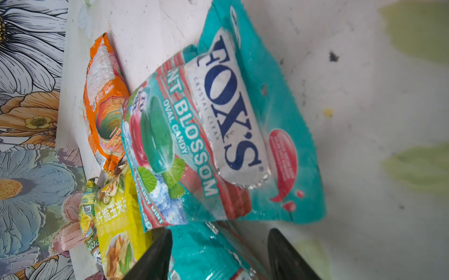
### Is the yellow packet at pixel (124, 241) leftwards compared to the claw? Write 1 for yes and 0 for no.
1

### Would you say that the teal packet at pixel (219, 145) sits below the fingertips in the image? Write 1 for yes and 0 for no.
0

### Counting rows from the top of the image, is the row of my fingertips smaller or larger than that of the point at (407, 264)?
smaller

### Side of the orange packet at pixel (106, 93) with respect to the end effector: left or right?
left

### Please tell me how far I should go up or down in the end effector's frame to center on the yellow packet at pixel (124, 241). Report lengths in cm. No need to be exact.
down 9 centimetres

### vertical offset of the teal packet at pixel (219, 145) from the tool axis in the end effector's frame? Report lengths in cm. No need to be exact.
up 5 centimetres

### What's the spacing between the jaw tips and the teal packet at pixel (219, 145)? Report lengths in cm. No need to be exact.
~5 centimetres

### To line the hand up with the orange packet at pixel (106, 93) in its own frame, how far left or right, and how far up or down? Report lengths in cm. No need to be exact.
left 14 centimetres / up 6 centimetres

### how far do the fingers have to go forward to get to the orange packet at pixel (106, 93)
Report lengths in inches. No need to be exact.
~5 inches

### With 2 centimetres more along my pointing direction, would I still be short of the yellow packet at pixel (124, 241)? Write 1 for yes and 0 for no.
1

